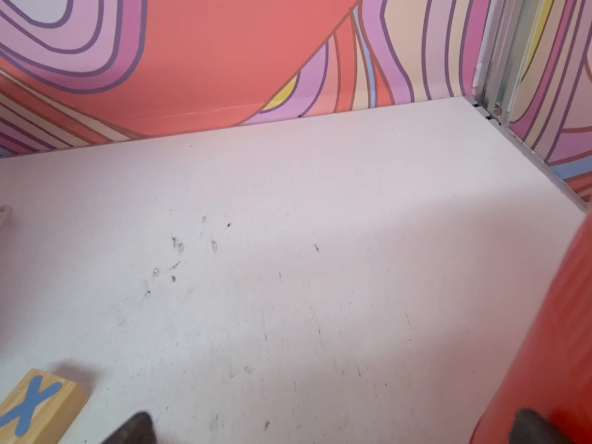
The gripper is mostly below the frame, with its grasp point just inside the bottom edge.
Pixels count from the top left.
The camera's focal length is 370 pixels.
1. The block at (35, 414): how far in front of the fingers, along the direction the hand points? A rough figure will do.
~2 in
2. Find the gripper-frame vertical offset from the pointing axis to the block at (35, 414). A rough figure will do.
3 in down
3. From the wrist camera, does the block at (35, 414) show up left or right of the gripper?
Left
